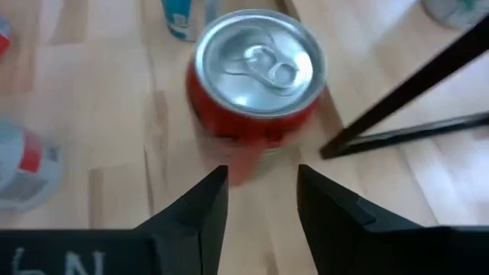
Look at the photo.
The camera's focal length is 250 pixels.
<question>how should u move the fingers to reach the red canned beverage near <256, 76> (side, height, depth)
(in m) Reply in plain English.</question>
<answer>For the tool tip to get to the red canned beverage near <256, 76>, move it 0.005 m left, 0.043 m up and 0.004 m forward.</answer>
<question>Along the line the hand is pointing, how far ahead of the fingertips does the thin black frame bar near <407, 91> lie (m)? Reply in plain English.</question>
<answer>In the gripper's forward direction, the gap from the tips to the thin black frame bar near <407, 91> measures 0.023 m.</answer>
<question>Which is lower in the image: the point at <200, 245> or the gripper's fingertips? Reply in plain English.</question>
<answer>The point at <200, 245> is lower in the image.</answer>
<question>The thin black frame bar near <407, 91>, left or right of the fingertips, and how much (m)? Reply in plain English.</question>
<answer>The lateral shift required before the jaws line up with the thin black frame bar near <407, 91> is 0.069 m right.</answer>
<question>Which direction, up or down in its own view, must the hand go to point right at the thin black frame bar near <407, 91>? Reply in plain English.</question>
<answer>To face the thin black frame bar near <407, 91> head-on, the arm should shift in its camera frame up.</answer>
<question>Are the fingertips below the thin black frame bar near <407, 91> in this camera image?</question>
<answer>Yes.</answer>
